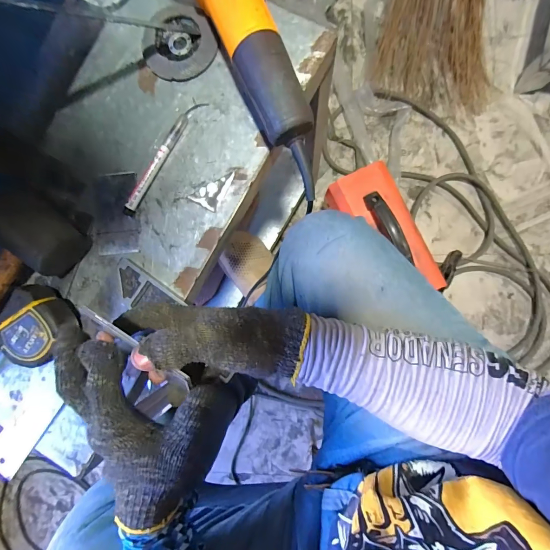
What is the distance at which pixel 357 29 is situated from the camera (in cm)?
91.5

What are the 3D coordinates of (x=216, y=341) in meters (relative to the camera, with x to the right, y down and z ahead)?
(-0.044, 0.050, 0.247)

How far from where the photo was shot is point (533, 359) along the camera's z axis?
84.3cm

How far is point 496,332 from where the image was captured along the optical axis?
0.855 metres

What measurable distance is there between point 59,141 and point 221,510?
19.32 inches

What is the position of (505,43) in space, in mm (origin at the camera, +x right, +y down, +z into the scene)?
(620, -623, 881)

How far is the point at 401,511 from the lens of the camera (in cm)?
26.4

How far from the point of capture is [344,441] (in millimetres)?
358

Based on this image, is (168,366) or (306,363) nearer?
(168,366)

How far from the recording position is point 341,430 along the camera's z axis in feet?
1.191

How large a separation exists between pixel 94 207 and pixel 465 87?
0.942m

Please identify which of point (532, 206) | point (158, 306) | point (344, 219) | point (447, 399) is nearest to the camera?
point (447, 399)

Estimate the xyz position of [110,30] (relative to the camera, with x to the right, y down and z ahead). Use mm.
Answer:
(-206, -306, 409)

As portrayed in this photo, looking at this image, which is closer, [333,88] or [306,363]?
[306,363]

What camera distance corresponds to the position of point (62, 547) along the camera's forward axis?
1.147ft

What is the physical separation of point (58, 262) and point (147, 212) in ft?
0.371

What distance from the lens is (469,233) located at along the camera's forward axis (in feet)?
2.862

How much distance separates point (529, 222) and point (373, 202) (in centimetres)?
49.3

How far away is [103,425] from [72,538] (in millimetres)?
193

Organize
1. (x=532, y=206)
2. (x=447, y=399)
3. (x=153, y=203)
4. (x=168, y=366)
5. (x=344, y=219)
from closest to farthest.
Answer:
1. (x=168, y=366)
2. (x=447, y=399)
3. (x=344, y=219)
4. (x=153, y=203)
5. (x=532, y=206)

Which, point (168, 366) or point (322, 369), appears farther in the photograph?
point (322, 369)

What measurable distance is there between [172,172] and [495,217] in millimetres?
840

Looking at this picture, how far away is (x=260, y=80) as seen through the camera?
33.8 cm
